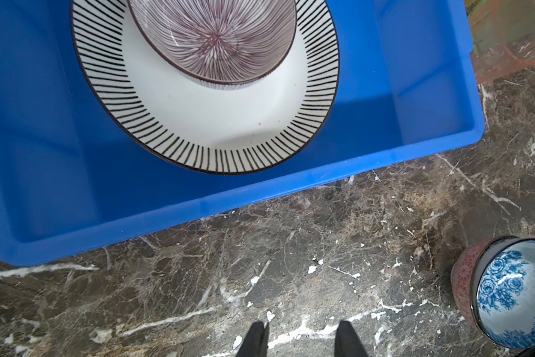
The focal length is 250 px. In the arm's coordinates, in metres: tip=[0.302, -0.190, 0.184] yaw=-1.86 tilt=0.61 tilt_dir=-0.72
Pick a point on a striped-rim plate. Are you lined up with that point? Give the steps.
Striped-rim plate: at (215, 124)
Where the gripper would land if lowered straight down: (249, 261)
Gap right in the picture ≈ -0.035 m
Gap up in the picture ≈ 0.120 m
Picture right, in the arm's axes = (cos(yaw), sin(yaw)) = (cos(-1.86), sin(-1.86)) = (-0.285, -0.958)
Picture up, in the arm's axes = (-sin(yaw), cos(yaw)) = (0.958, -0.285)
Move = gap right × picture right + gap up × picture up = -0.035 × (-0.285, -0.958) + 0.120 × (0.958, -0.285) = (0.125, -0.001) m
Goal = tip + move = (0.302, -0.190) + (0.125, -0.001) = (0.427, -0.191) m
Length of the move = √(0.125² + (-0.001)²) = 0.125 m
Lined up (within 0.02 m)? 0.125 ≥ 0.02, so no
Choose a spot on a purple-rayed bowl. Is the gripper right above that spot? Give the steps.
Purple-rayed bowl: at (213, 26)
Where the gripper would land if lowered straight down: (249, 261)
Gap right in the picture ≈ -0.038 m
Gap up in the picture ≈ 0.194 m
Picture right, in the arm's axes = (cos(yaw), sin(yaw)) = (cos(-1.86), sin(-1.86)) = (-0.285, -0.958)
Picture up, in the arm's axes = (-sin(yaw), cos(yaw)) = (0.958, -0.285)
Move = gap right × picture right + gap up × picture up = -0.038 × (-0.285, -0.958) + 0.194 × (0.958, -0.285) = (0.197, -0.019) m
Goal = tip + move = (0.302, -0.190) + (0.197, -0.019) = (0.499, -0.209) m
Length of the move = √(0.197² + (-0.019)²) = 0.198 m
Lined up (within 0.02 m)? 0.198 ≥ 0.02, so no
